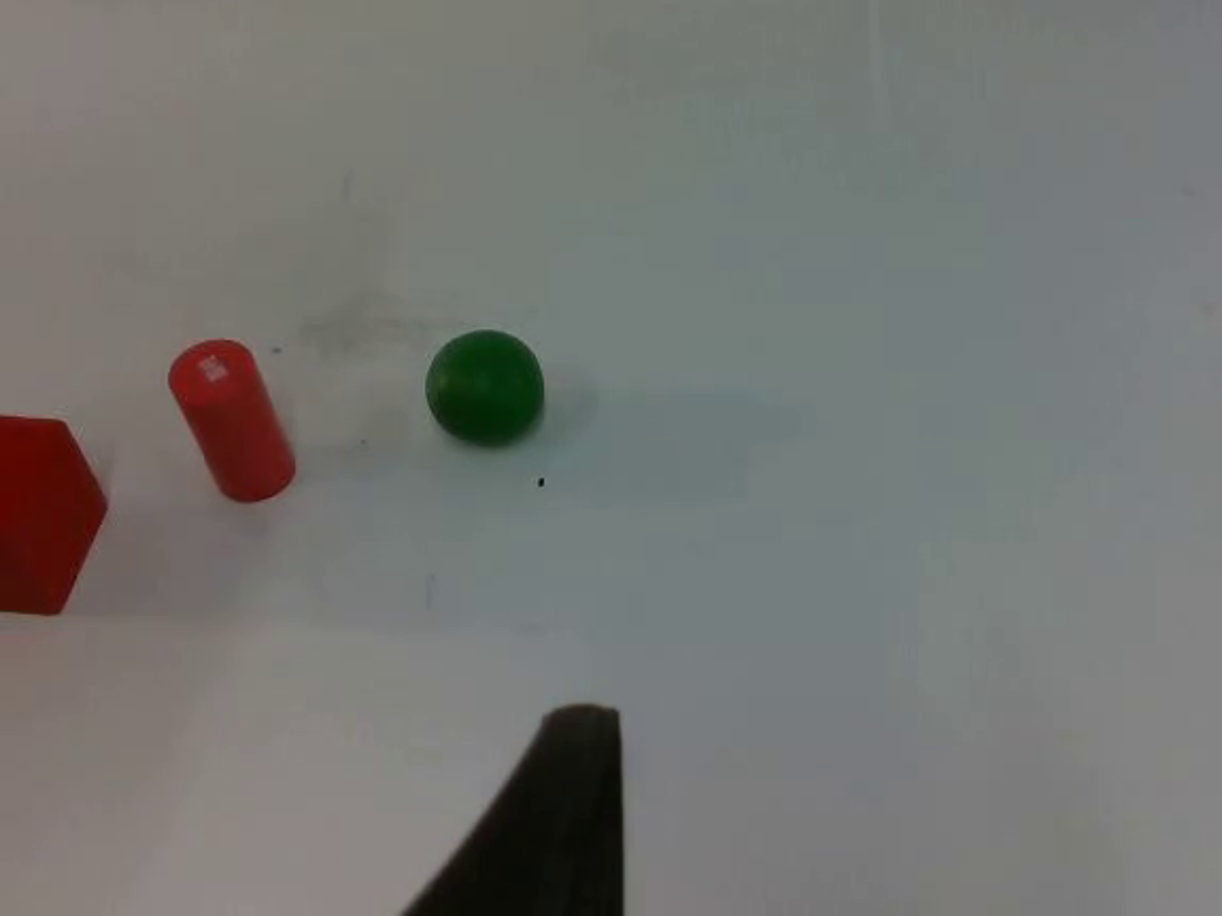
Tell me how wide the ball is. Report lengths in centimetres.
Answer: approximately 4.4 centimeters
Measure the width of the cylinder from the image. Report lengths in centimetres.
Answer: approximately 2.7 centimeters
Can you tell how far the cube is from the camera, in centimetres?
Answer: approximately 43.1 centimeters
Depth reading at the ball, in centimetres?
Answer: approximately 47.4 centimeters
